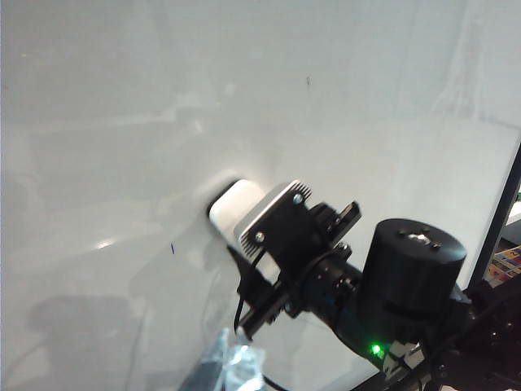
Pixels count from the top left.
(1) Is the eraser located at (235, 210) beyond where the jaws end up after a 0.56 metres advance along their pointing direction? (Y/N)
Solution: N
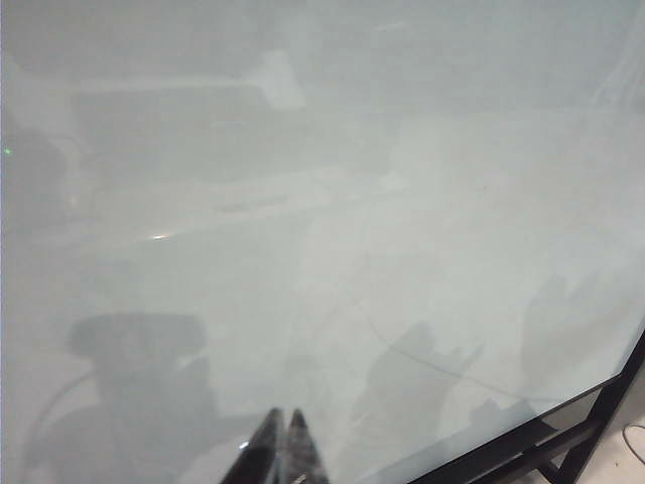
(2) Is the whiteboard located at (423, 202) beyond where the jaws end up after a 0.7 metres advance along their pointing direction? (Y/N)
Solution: N
